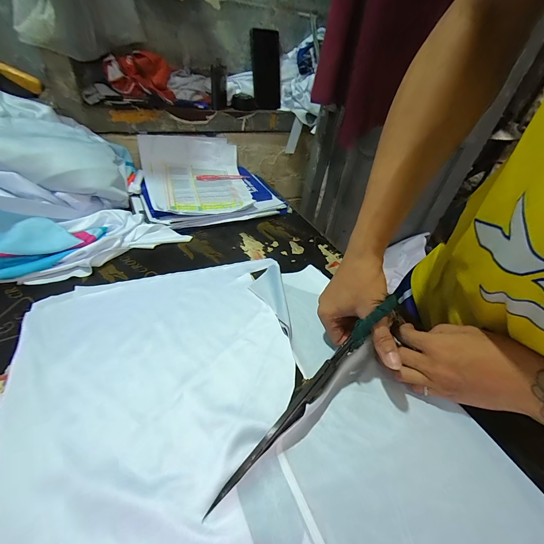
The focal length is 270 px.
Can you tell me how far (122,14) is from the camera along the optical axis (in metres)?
0.51

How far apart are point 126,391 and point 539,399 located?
1.330ft

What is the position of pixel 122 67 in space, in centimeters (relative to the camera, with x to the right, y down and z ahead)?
(-31.3, -42.7, 55.7)

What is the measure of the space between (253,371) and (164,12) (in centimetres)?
68.1

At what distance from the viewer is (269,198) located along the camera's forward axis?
673 millimetres

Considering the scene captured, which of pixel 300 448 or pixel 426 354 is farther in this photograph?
pixel 426 354

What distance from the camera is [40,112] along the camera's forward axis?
0.48 meters

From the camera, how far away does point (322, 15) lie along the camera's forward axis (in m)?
0.68

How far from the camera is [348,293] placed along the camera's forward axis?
0.32 metres

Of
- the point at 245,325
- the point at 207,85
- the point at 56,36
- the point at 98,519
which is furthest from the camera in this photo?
the point at 207,85

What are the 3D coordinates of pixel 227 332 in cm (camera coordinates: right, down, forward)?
(-6.2, 8.3, 37.1)

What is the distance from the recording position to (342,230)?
39.45 inches

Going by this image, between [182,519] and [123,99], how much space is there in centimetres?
72.2

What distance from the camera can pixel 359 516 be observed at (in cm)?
24.0

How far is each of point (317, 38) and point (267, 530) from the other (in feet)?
3.03

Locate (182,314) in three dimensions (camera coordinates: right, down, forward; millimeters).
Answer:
(-128, 61, 386)

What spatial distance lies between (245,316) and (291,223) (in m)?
0.30

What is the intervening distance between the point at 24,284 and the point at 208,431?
356 millimetres

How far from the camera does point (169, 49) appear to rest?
1.901 ft

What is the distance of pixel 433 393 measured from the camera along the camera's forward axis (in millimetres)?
319

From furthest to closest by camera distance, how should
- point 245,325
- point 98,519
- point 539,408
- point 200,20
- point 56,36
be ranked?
point 200,20 → point 56,36 → point 245,325 → point 539,408 → point 98,519

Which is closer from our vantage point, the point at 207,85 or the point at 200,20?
the point at 200,20
